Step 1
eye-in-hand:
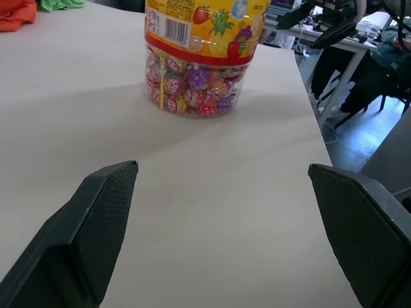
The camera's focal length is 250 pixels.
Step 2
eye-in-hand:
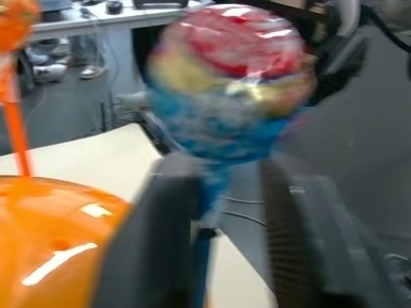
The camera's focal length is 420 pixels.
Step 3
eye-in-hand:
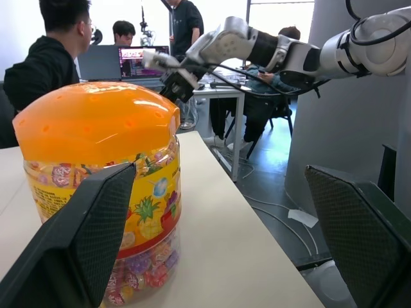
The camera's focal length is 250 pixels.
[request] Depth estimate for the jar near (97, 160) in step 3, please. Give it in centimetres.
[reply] 18.7 cm
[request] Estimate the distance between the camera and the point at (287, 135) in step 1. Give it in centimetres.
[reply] 35.2 cm
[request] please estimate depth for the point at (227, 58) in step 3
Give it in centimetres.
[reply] 42.5 cm
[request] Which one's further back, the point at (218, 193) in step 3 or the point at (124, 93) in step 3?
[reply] the point at (218, 193) in step 3
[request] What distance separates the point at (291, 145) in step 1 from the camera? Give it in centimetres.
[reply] 33.1 cm
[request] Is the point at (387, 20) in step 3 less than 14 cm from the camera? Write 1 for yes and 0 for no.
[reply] 0
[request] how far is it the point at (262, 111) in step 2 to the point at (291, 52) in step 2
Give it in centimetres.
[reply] 1.9 cm
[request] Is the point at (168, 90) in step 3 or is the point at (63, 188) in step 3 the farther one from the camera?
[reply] the point at (168, 90) in step 3
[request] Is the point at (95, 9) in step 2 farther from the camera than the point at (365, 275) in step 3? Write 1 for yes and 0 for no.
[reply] 1
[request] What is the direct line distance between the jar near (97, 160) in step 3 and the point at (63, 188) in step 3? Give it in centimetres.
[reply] 4.3 cm
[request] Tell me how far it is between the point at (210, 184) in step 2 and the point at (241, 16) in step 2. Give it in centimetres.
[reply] 4.1 cm
